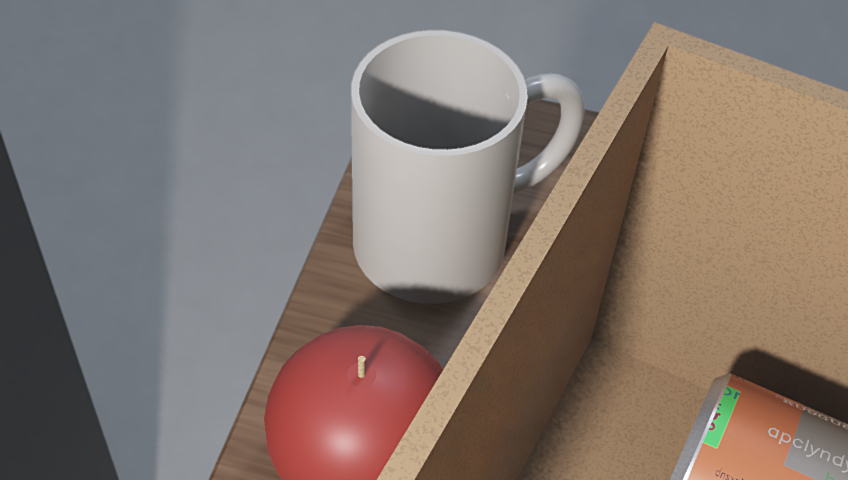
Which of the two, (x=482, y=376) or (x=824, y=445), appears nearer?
(x=482, y=376)

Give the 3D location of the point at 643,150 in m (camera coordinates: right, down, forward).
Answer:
(0.076, -0.031, 0.423)

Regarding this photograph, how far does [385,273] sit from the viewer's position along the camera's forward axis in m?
0.52

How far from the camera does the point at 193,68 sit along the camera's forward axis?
5.960 ft

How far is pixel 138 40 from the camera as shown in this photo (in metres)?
1.85

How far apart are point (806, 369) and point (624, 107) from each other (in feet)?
0.52

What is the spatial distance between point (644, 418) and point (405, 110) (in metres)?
0.16

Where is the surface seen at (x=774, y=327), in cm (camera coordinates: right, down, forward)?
(13.1, 3.3, 45.6)

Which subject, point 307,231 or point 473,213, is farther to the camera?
point 307,231

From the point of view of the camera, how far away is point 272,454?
0.44 meters

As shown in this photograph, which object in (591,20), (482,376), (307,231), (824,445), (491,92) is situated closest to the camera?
(482,376)

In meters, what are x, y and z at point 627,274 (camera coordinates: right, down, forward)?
(0.079, 0.013, 0.475)

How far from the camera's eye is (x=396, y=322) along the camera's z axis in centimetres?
52.1

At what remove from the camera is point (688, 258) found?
45.2cm

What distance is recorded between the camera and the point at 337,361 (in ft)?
1.41

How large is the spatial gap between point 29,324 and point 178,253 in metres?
0.72

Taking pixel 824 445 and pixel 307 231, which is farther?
pixel 307 231

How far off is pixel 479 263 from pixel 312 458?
0.429 ft

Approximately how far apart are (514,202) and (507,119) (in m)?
0.07

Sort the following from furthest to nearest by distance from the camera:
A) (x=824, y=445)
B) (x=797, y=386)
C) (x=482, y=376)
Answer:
1. (x=797, y=386)
2. (x=824, y=445)
3. (x=482, y=376)

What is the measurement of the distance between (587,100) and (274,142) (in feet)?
1.53

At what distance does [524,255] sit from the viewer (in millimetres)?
331

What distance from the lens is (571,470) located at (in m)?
0.48
